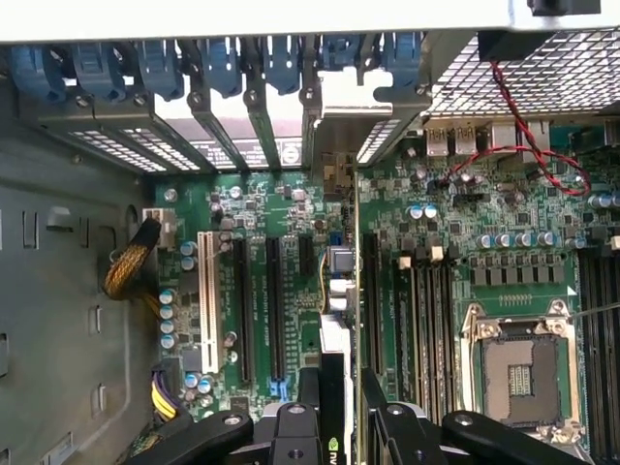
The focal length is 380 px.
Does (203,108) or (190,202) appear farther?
(190,202)

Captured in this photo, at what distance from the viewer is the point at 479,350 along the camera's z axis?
0.247m

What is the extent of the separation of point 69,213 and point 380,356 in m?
0.190

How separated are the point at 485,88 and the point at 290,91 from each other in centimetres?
10.2

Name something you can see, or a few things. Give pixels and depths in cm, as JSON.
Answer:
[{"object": "gpu", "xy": [334, 372], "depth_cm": 12.1}]

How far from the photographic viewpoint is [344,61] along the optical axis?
0.133 meters

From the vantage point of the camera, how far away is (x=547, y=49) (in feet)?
0.469

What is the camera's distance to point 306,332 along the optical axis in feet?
0.804

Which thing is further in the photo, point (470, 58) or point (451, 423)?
point (470, 58)

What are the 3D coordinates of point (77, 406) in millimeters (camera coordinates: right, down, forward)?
(-103, 75, 166)

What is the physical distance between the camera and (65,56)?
12.8 cm

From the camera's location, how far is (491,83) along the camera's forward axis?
0.173 meters

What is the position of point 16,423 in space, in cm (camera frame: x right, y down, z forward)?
(-10.2, 6.5, 13.2)

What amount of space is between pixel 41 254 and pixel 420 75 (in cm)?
16.0

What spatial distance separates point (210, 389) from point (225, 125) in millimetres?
168

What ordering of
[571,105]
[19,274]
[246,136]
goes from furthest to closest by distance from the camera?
[571,105]
[246,136]
[19,274]

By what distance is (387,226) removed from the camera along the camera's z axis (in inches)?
9.77

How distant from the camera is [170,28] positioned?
96mm
